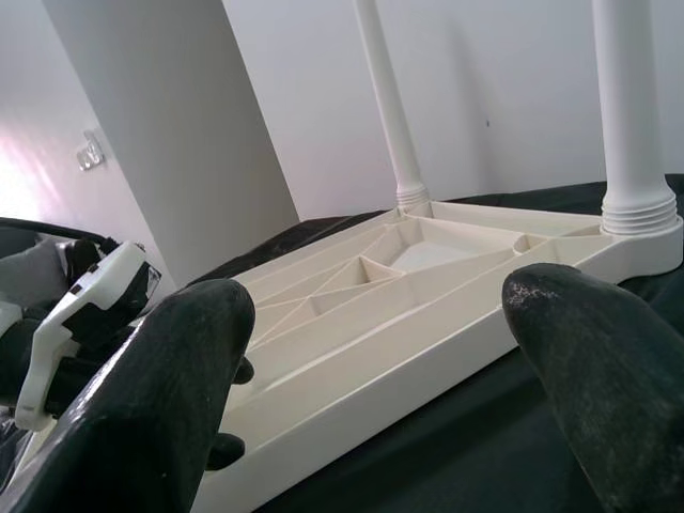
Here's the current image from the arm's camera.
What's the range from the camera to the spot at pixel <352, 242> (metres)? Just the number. 0.49
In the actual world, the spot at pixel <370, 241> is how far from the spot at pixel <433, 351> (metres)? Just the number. 0.27
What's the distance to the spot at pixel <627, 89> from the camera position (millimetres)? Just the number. 259
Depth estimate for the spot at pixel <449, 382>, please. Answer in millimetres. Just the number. 241
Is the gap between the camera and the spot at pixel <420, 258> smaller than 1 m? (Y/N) Y
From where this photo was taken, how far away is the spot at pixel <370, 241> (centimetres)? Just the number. 49
